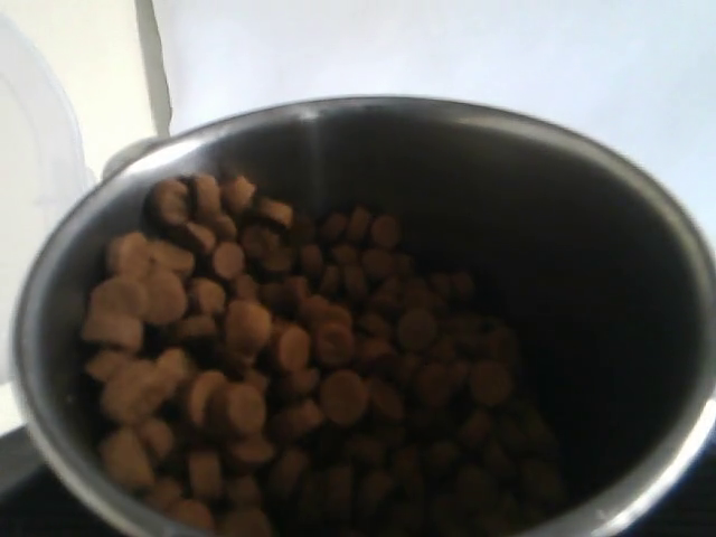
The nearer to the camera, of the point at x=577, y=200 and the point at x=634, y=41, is the point at x=577, y=200.
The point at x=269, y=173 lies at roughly 0.12 m from the camera.
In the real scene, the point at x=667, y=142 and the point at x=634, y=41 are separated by 0.06 m, point to point.
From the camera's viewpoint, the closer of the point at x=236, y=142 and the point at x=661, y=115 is the point at x=236, y=142.
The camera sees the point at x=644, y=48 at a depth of 0.30 m.
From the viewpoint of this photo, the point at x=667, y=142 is 0.30 m away.
